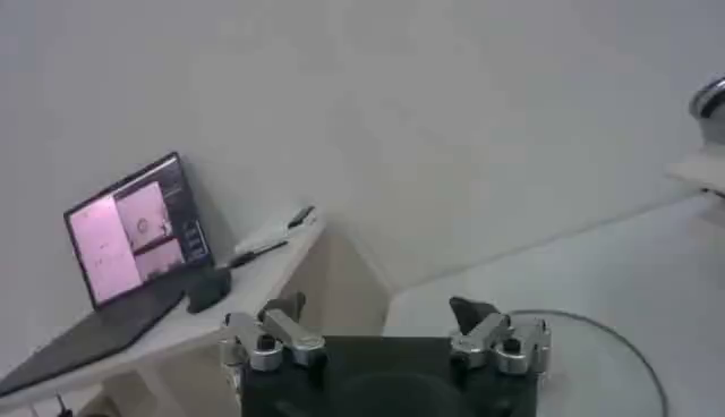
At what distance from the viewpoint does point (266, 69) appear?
71.6cm

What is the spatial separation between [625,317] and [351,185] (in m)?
0.486

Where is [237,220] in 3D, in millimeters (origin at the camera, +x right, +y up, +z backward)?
(-278, -15, -822)

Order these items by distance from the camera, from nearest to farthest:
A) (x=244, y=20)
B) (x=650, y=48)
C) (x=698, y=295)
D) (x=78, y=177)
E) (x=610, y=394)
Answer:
(x=610, y=394) < (x=698, y=295) < (x=650, y=48) < (x=244, y=20) < (x=78, y=177)

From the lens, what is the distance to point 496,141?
2.177 ft

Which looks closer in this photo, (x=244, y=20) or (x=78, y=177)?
(x=244, y=20)

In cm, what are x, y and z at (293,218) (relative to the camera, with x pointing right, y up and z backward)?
(-14.2, -1.0, -76.7)

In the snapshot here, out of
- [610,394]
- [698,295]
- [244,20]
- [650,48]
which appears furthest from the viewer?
[244,20]

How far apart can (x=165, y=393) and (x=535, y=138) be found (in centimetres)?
105.0

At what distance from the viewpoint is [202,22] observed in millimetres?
718

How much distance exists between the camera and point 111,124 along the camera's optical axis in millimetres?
825

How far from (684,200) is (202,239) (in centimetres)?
89.6

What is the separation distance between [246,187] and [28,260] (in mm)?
699

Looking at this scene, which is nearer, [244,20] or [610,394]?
[610,394]

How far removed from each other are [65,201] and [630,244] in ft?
3.939

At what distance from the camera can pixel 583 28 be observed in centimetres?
58.7

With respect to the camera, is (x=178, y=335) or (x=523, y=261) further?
(x=523, y=261)

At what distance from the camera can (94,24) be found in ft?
2.522

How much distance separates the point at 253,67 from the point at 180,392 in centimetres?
84.9

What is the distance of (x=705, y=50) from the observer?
0.562 metres

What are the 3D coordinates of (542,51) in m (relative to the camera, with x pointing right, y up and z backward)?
(0.293, 0.265, -0.609)

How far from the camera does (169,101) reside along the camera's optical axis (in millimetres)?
780

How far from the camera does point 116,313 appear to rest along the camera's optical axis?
738mm
